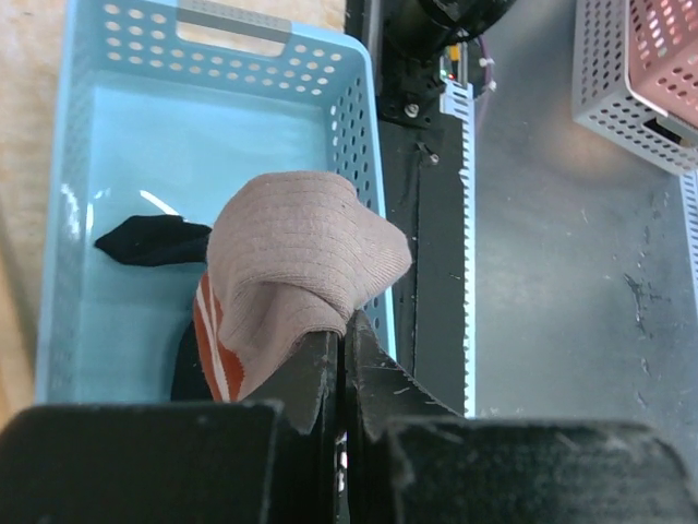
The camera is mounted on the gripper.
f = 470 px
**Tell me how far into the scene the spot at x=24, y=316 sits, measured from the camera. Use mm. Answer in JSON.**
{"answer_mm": 280}

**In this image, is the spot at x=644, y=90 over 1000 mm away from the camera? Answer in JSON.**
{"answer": false}

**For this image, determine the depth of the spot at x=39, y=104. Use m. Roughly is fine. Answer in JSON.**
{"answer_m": 0.34}

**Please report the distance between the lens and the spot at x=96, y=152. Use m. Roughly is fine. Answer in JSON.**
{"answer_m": 0.35}

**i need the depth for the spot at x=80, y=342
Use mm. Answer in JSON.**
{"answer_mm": 316}

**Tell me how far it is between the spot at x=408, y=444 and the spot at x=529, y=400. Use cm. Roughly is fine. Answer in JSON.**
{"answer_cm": 47}

